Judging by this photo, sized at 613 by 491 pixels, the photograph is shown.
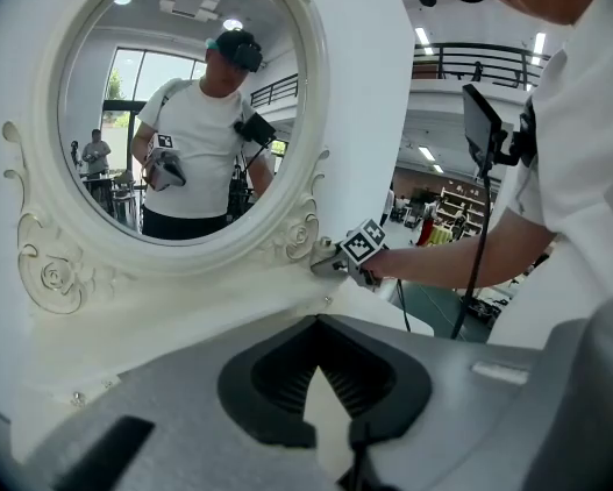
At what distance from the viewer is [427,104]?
1807 mm

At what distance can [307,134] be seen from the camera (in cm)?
35.2

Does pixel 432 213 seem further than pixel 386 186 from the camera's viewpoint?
Yes

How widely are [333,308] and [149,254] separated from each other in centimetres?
47.8

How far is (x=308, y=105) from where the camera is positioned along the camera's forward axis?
327 millimetres

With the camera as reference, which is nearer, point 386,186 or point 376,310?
point 376,310

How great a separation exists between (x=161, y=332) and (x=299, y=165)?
430mm

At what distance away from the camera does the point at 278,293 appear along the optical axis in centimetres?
40.5

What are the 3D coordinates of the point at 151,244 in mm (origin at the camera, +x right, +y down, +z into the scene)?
(-283, 2, 262)

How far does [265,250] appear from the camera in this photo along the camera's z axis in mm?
426

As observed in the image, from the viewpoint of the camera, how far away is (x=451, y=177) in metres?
3.778

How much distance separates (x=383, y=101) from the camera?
53.5 centimetres

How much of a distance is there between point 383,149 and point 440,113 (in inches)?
99.20

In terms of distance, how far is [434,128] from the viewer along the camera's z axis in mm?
2455

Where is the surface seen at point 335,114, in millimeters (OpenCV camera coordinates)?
(77, -348, 392)

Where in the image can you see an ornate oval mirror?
(183,112)

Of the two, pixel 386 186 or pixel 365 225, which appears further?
pixel 386 186

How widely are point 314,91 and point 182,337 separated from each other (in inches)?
21.69
